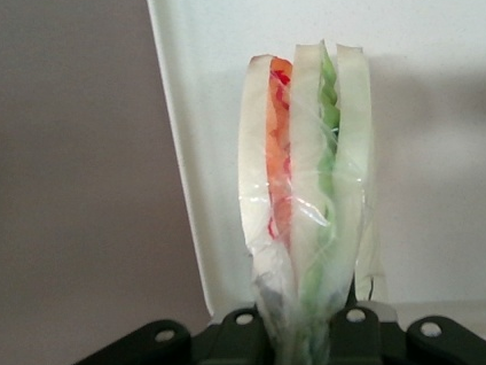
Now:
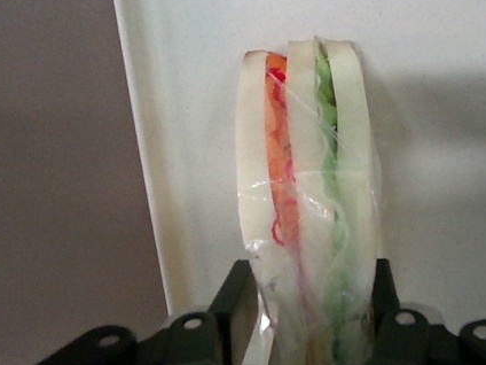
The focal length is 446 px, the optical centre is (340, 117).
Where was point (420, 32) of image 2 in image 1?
[401, 22]
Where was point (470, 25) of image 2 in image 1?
[441, 15]
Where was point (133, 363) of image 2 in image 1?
on the gripper
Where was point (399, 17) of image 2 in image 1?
[384, 10]
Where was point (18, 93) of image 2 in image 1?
[62, 84]
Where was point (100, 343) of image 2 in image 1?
on the gripper
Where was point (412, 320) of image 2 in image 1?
on the gripper
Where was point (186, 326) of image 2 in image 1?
on the gripper
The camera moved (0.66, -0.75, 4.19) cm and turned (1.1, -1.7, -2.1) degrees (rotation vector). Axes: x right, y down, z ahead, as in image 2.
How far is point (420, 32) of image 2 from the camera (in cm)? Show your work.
Same point in image 1: (401, 22)
Lens distortion: small
Corrected for the turn = (401, 22) rotated by (-1.1, 1.7, 2.1) degrees = (418, 33)
Parallax in x = 418 - 420 = -2 px, too small to triangulate
Estimated depth ≈ 18.0 cm
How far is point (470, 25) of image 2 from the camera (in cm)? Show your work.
Same point in image 1: (441, 15)
Lens distortion: small
Corrected for the turn = (441, 15) rotated by (-1.1, 1.7, 2.1) degrees = (458, 27)
Parallax in x = 458 - 470 = -12 px
Pixels from centre = 458 - 340 = 118 px
Depth = (focal length · move right - pixels from centre · move ahead) / parallax = (446 · 0.66 - 118 · 4.19) / (-12) = (294.36 - 494.42) / (-12) = -200.06 / (-12) = 16.7 cm
